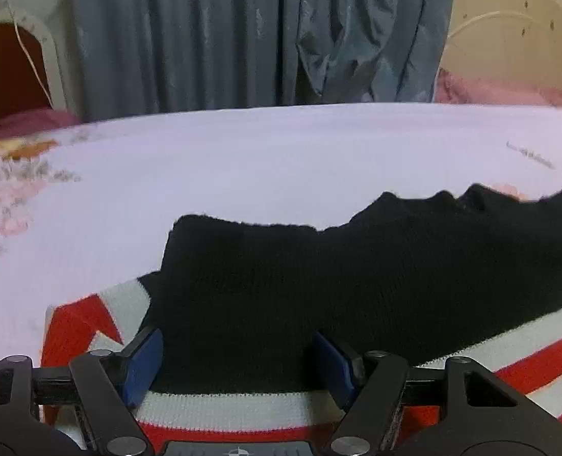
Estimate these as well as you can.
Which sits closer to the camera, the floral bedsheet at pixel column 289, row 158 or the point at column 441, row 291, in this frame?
the point at column 441, row 291
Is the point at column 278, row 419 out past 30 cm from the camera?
no
